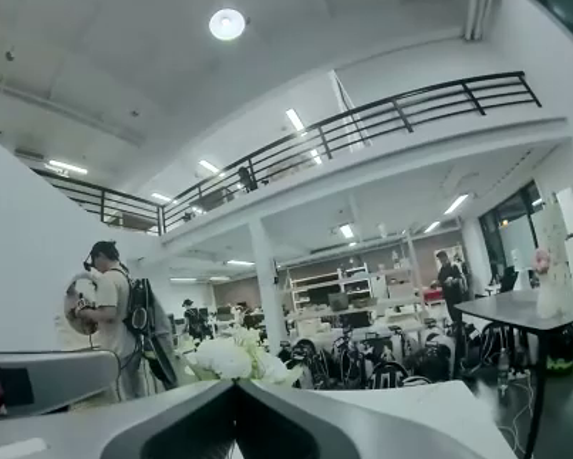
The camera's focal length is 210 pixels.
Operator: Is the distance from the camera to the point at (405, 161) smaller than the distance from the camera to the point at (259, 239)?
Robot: Yes
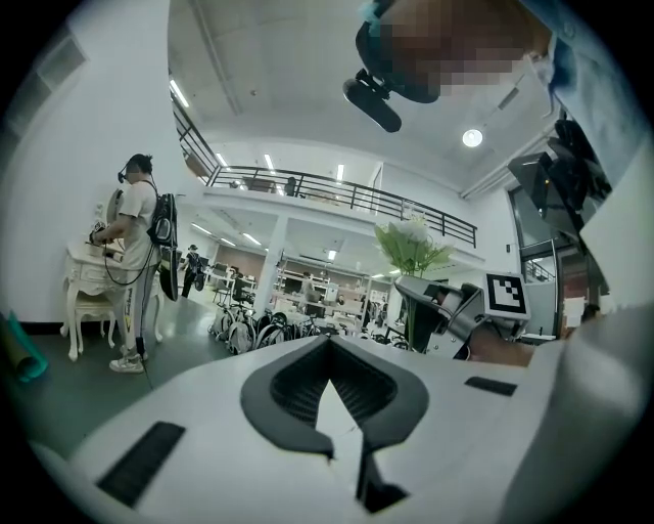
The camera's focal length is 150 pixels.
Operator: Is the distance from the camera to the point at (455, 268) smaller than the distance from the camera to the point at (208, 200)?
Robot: No
